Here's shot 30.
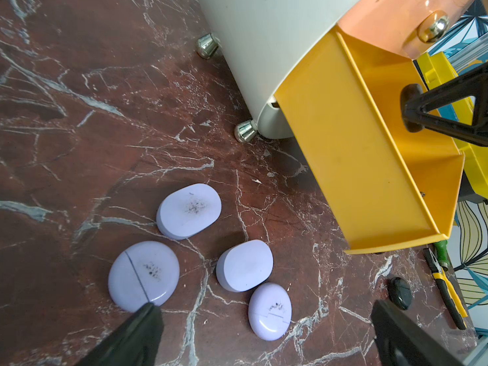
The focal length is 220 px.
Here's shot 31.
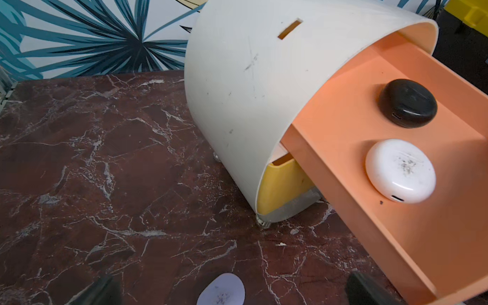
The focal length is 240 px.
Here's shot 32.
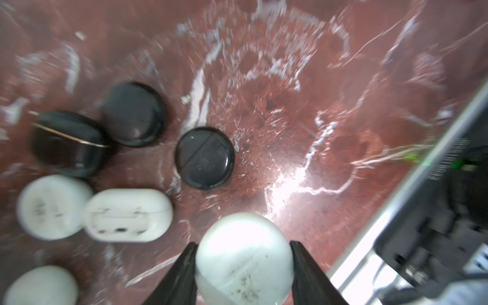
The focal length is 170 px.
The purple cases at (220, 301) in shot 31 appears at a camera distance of 26.5 cm.
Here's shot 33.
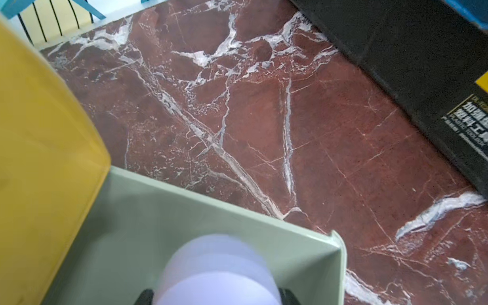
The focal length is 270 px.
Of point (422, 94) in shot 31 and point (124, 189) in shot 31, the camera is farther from point (124, 189) in shot 31.
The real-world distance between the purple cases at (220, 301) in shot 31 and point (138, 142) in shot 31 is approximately 28.2 cm.
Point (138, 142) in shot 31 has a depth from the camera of 41.8 cm.
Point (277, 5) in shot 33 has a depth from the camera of 31.9 cm.
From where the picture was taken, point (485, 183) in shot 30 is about 39.7 cm away.
